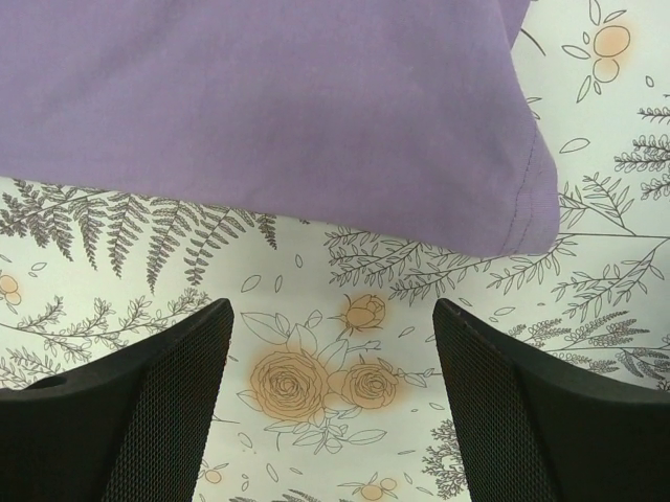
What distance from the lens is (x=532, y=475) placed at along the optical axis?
0.076m

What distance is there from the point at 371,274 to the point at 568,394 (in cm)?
12.6

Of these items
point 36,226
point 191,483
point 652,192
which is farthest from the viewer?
point 36,226

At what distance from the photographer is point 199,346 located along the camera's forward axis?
0.116 metres

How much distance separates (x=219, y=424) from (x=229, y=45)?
0.610 feet

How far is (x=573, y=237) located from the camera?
0.176 metres

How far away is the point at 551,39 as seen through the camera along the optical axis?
0.156 metres

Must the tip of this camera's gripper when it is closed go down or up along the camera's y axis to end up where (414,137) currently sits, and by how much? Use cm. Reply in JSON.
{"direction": "up", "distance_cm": 6.8}

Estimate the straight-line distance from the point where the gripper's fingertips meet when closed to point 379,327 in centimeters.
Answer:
5.4

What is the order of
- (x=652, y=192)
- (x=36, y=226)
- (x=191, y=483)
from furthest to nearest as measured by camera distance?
1. (x=36, y=226)
2. (x=652, y=192)
3. (x=191, y=483)

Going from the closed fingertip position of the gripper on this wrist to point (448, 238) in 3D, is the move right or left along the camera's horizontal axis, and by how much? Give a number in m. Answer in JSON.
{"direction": "right", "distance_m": 0.051}

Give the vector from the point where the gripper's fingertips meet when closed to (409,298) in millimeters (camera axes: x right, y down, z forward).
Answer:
(36, 1, 41)

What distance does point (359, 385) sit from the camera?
0.206m

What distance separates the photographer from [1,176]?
0.636 ft

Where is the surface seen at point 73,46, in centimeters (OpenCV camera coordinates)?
(-11.2, -9.0, 17.4)

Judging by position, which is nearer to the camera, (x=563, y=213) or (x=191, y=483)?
(x=191, y=483)

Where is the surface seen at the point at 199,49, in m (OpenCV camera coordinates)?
(-0.057, -0.086, 0.170)

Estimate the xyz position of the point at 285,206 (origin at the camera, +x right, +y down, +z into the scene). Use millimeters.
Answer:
(-22, -22, 184)

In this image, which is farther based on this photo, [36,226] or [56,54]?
[36,226]

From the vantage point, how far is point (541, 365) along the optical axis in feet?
0.284

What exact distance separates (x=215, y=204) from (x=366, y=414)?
5.06 inches

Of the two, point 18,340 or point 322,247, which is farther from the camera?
point 18,340

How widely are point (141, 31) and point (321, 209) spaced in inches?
4.15

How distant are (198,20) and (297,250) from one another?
104mm

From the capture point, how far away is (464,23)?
0.158 meters

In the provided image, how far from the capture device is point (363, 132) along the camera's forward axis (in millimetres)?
172

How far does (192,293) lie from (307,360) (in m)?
0.065
